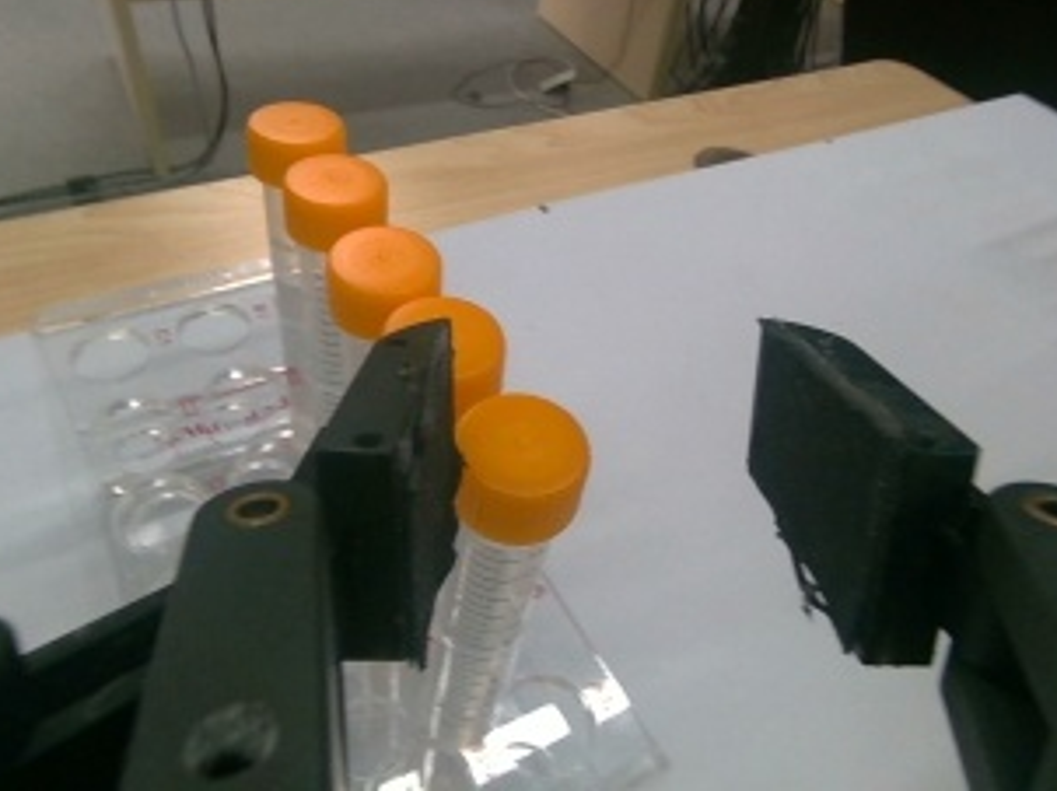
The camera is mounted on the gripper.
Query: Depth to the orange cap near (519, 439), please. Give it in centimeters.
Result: I'd say 11.0 cm.
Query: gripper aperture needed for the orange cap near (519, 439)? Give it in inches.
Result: Around 0.7 in, I'd say.
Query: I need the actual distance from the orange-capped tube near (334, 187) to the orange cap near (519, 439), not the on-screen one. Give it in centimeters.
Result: Best guess: 7.1 cm.
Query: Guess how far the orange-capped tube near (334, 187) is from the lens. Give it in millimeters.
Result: About 149 mm.
